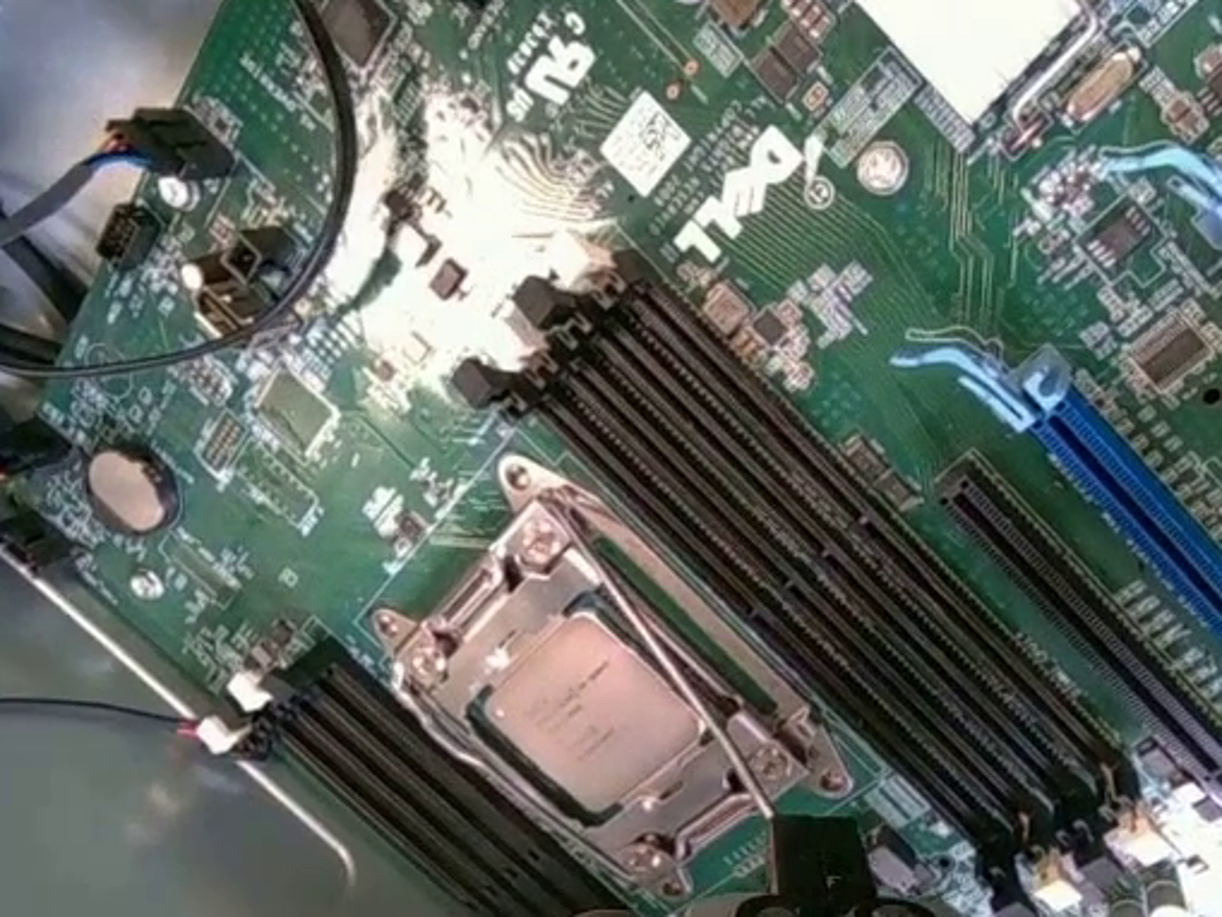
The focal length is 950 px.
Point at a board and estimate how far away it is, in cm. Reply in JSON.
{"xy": [404, 219], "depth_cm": 18.2}
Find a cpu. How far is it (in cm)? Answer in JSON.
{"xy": [601, 716], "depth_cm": 21.2}
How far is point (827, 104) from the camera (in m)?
0.156
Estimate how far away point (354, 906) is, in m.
0.251
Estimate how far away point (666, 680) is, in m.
0.205
